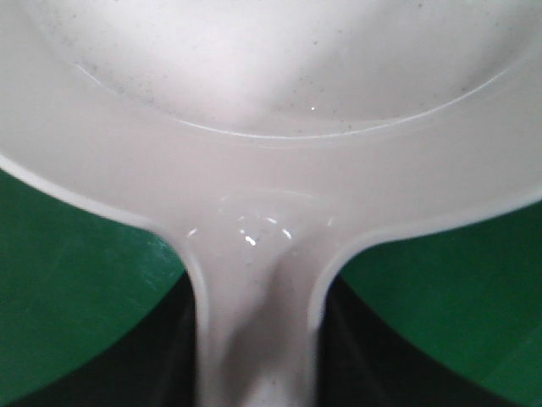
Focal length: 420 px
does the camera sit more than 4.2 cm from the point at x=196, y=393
Yes.

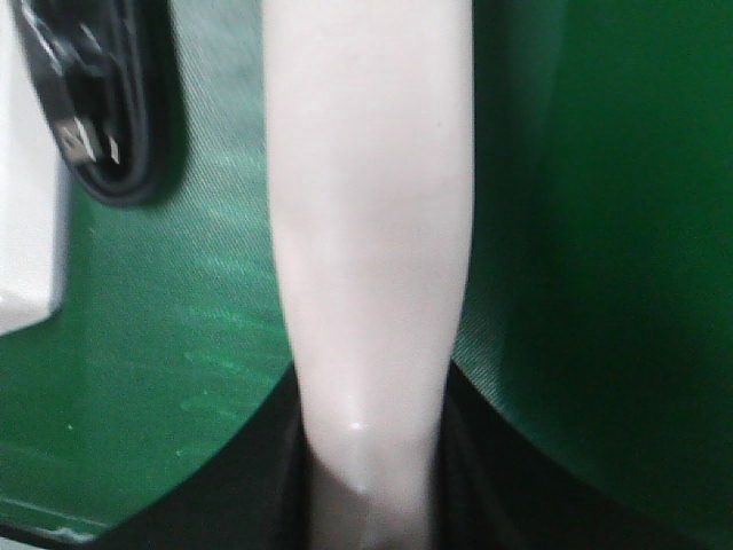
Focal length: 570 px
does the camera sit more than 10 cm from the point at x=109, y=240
Yes.

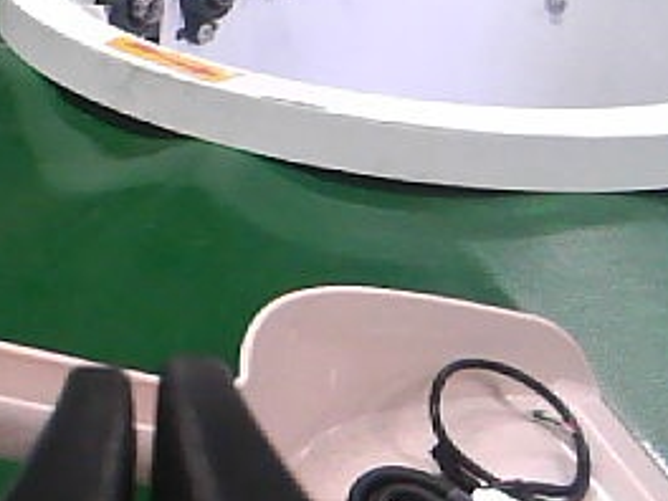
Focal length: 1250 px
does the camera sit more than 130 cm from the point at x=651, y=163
No.

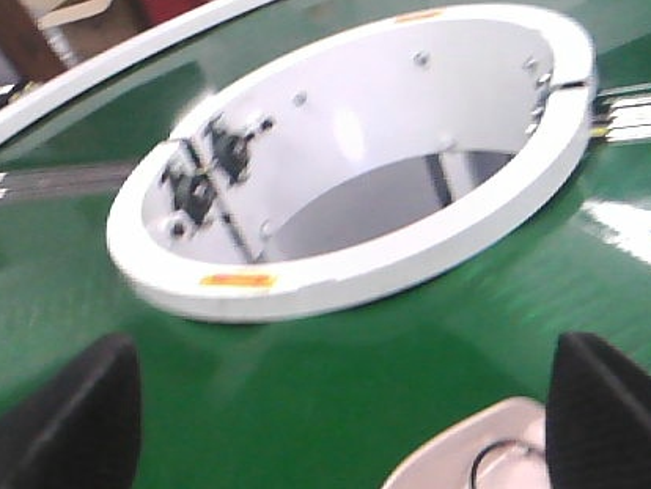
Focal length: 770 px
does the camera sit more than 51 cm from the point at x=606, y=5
Yes.

